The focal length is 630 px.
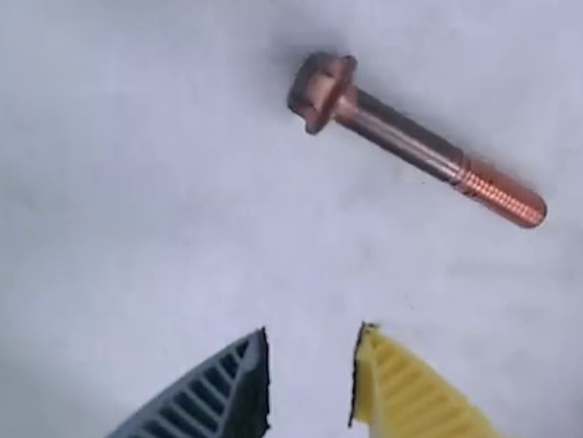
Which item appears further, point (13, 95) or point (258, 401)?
point (13, 95)

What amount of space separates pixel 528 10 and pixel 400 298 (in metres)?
0.09

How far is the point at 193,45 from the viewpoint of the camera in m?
0.16

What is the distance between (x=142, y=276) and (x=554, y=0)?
0.453ft

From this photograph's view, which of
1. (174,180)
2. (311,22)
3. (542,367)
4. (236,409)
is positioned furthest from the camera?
(542,367)

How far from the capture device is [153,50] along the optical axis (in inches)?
6.40

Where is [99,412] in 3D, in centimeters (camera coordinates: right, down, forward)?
(-7.1, 7.2, 23.3)

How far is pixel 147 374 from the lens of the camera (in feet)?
0.72

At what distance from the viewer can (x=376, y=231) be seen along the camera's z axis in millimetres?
182

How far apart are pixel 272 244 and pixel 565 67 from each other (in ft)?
0.30

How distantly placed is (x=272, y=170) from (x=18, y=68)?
7.1 cm

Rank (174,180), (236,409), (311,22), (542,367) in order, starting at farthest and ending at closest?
(542,367), (174,180), (311,22), (236,409)

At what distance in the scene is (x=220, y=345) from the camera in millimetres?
210

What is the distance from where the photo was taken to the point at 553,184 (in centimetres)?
16.9

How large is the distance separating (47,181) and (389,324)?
112 millimetres

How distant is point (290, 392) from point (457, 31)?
132 mm

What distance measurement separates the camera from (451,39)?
153 mm

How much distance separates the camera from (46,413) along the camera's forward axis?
0.775 ft

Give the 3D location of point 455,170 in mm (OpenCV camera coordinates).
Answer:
(42, -12, 160)

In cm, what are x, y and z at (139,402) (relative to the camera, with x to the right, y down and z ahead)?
(-5.5, 6.7, 22.8)

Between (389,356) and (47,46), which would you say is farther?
(47,46)

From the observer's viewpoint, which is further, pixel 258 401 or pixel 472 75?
pixel 472 75

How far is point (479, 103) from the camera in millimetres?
160
